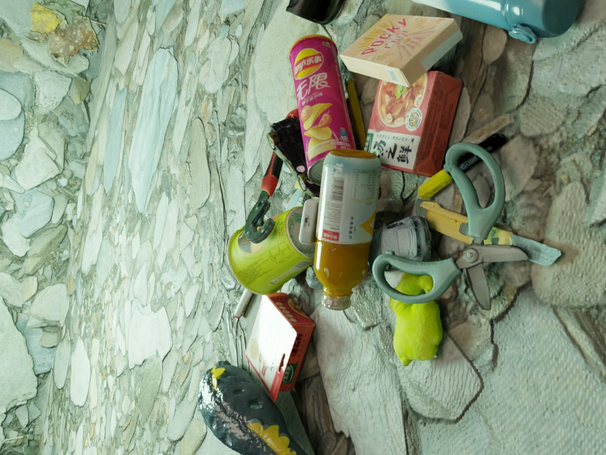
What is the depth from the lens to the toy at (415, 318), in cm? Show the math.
Edges: (411, 274), (418, 360)
True span across the line of sight: about 9.6 cm
Span in pixels = sqrt((418 - 411)^2 + (360 - 274)^2) = 86 px
Focal length: about 580 px
Depth = focal length * true span / span in pixels = 580 * 9.6 / 86 = 64.7 cm
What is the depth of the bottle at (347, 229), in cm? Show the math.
Edges: (354, 149), (337, 310)
True span across the line of sight: about 19.1 cm
Span in pixels = sqrt((354 - 337)^2 + (310 - 149)^2) = 162 px
Depth = focal length * true span / span in pixels = 580 * 19.1 / 162 = 68.4 cm
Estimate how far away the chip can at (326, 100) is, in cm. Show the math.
Edges: (298, 39), (320, 183)
True span across the line of sight: about 19.8 cm
Span in pixels = sqrt((320 - 298)^2 + (183 - 39)^2) = 146 px
Depth = focal length * true span / span in pixels = 580 * 19.8 / 146 = 78.7 cm
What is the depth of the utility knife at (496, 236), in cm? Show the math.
Edges: (420, 207), (557, 259)
True span across the line of sight: about 15.0 cm
Span in pixels = sqrt((557 - 420)^2 + (259 - 207)^2) = 147 px
Depth = focal length * true span / span in pixels = 580 * 15.0 / 147 = 59.2 cm
